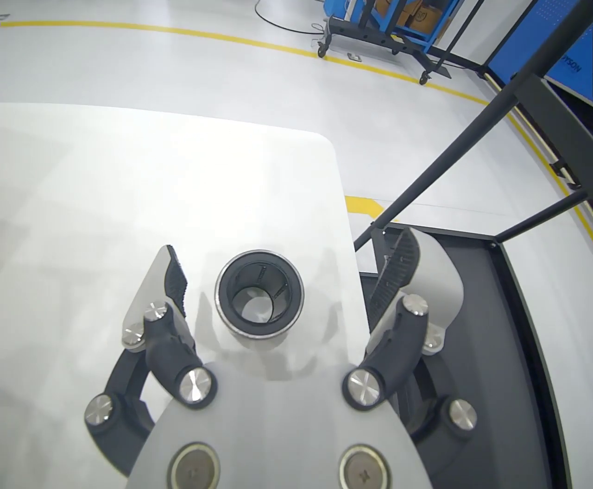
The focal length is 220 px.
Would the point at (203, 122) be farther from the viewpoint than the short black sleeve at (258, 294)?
Yes
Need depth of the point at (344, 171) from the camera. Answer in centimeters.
About 123.0 cm from the camera.
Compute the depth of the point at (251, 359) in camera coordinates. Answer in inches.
Maybe 6.6 in.
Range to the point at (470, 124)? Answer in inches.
The point at (470, 124) sits about 11.1 in away.
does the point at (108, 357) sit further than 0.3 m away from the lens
No
